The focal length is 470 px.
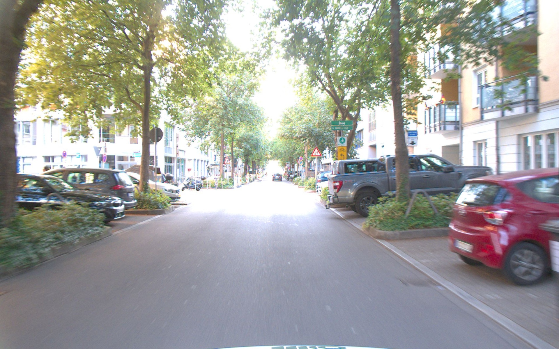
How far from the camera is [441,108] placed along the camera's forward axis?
22954mm

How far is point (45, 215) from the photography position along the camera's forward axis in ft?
35.7

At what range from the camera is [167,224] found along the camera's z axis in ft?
46.2

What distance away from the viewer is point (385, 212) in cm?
1145

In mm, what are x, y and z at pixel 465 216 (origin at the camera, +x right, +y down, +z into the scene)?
(2780, 654, 7182)

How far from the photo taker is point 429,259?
325 inches

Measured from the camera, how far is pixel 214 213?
17.6m

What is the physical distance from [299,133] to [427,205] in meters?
24.8

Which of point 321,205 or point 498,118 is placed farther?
point 321,205

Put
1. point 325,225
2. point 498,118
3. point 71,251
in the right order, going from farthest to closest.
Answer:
point 498,118
point 325,225
point 71,251

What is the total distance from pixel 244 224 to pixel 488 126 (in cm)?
1212

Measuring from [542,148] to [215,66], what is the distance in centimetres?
1399

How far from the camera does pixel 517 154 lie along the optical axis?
17643 millimetres

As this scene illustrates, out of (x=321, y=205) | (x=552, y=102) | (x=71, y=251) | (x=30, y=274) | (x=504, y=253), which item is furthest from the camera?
(x=321, y=205)

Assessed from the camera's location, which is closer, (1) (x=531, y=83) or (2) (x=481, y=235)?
(2) (x=481, y=235)

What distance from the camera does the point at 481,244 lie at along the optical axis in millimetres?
6691

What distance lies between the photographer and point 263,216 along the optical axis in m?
16.2

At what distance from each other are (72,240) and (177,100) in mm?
14845

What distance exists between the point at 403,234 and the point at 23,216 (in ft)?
26.3

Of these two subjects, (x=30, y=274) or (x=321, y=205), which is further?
(x=321, y=205)

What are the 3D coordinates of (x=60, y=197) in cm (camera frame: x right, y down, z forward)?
(-558, 61, 1173)

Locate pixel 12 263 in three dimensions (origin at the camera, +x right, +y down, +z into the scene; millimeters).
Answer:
(-4315, 1393, 7458)

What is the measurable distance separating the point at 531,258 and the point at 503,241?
408 mm
